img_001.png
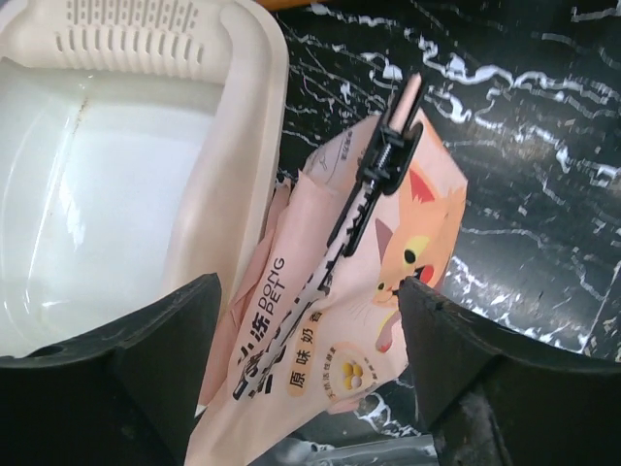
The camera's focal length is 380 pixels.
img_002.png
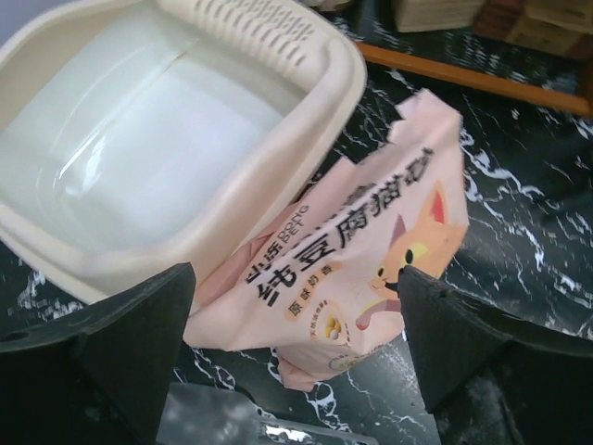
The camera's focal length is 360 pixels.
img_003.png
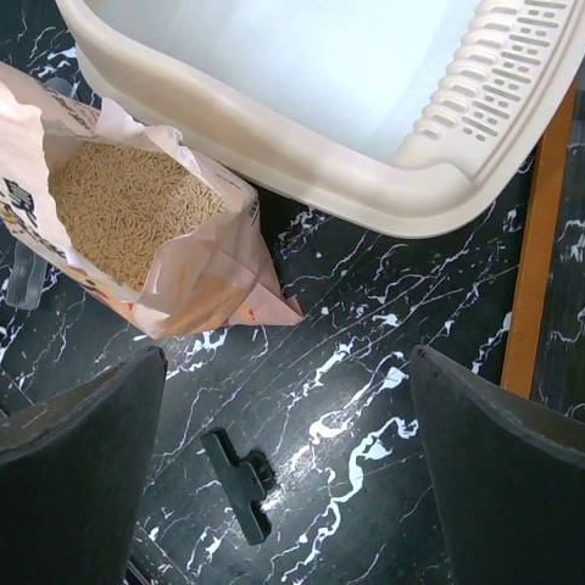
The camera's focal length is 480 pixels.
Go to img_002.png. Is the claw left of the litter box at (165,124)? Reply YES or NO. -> NO
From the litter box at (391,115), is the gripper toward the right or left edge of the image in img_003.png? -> Left
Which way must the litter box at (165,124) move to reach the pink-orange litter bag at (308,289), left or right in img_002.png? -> Right
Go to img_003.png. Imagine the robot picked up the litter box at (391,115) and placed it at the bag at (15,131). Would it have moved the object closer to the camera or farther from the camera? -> Closer
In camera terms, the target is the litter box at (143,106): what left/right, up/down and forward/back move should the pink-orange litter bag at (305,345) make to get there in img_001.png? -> Left: 176 millimeters, up: 200 millimeters, forward: 187 millimeters
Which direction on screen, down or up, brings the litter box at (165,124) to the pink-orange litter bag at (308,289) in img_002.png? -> Down
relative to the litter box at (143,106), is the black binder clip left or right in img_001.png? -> Right
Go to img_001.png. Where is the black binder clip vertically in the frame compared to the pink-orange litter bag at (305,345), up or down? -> Up
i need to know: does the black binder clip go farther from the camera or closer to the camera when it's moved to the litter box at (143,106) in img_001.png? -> Farther
